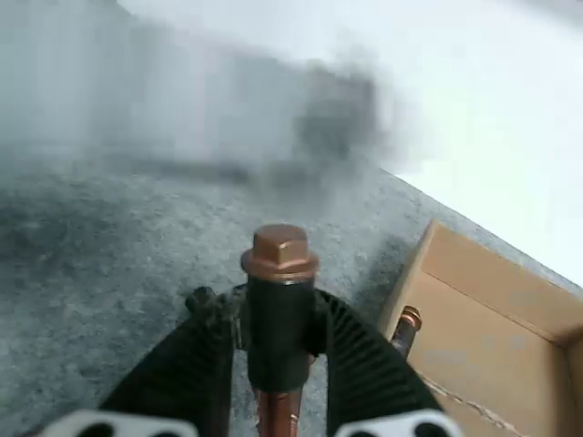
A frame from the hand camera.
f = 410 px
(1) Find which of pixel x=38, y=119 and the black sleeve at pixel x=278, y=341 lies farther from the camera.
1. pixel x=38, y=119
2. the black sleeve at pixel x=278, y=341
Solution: 1.
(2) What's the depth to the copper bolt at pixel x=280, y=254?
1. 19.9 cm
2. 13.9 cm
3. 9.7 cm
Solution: 3.
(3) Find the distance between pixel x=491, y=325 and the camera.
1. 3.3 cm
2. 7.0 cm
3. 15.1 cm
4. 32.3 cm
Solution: 4.
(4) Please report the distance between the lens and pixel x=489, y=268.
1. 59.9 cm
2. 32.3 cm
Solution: 2.
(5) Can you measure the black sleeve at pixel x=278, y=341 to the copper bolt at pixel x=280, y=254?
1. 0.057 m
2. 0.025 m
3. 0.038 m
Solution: 2.
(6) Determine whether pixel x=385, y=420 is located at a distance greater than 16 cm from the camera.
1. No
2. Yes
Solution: 1.
